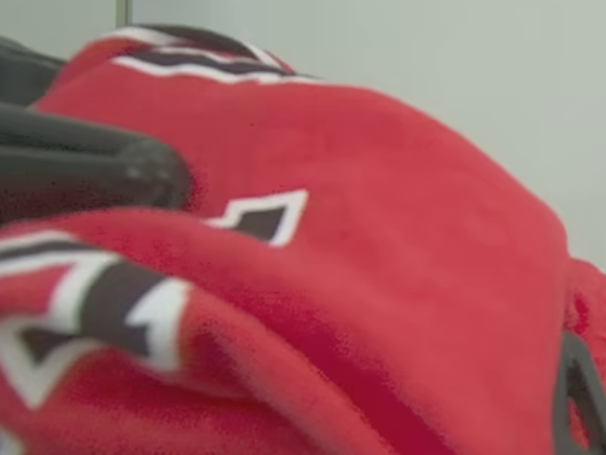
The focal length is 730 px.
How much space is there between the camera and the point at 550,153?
670mm

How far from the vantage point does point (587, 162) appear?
63.7 cm

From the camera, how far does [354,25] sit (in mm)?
865

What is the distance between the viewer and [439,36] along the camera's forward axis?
30.13 inches

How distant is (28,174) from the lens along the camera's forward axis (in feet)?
0.301

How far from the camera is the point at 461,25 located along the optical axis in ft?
2.419
